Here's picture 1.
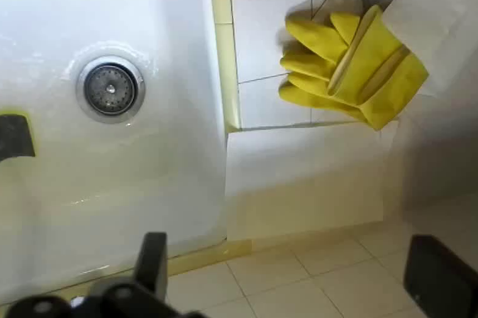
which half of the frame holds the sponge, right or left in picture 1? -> Left.
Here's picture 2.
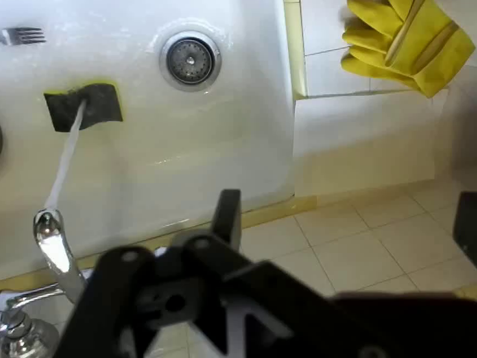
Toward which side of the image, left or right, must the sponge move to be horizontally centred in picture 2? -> Right.
